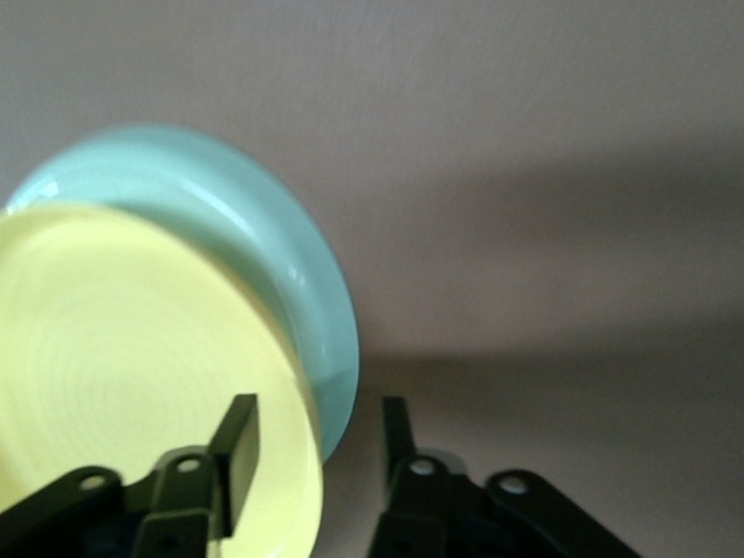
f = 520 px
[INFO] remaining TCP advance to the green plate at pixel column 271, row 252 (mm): 45
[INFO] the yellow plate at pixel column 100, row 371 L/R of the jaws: left
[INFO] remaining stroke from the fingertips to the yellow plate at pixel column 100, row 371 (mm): 76
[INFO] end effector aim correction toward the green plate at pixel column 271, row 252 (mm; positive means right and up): (-22, 50)
